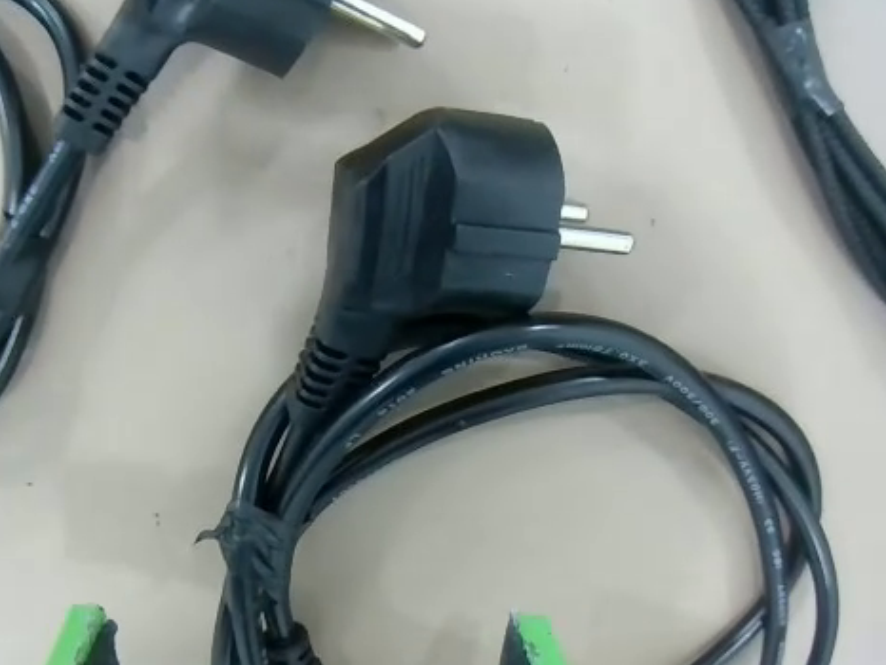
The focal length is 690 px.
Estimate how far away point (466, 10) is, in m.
0.122
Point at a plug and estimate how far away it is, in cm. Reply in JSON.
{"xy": [455, 221], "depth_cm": 10.7}
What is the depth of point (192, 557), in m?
0.173
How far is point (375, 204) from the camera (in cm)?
11.0
